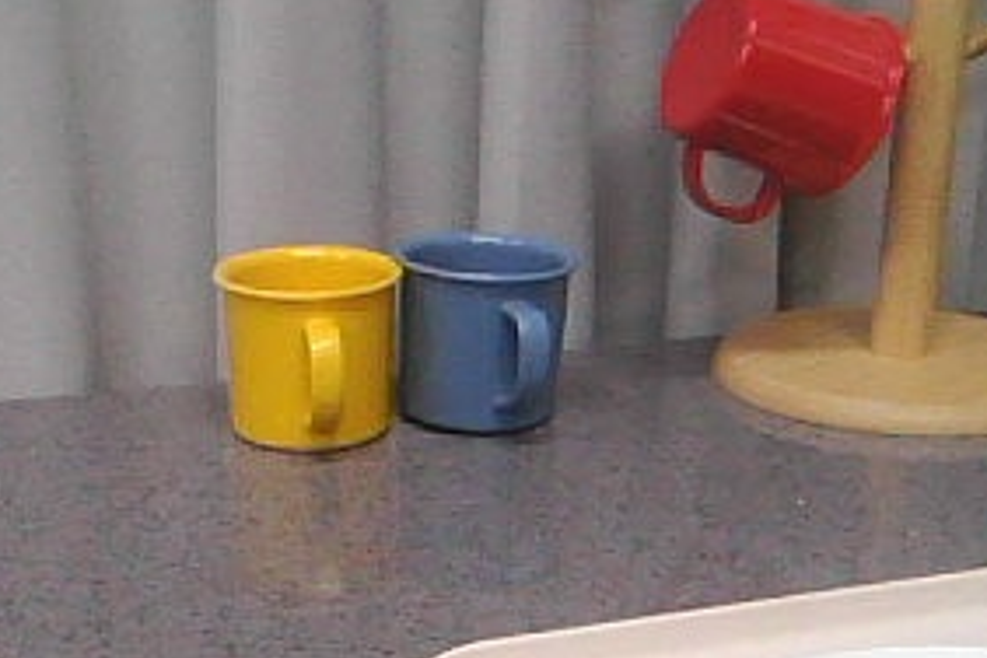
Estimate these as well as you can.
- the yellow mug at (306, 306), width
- around 0.067 m
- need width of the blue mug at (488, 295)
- around 0.067 m
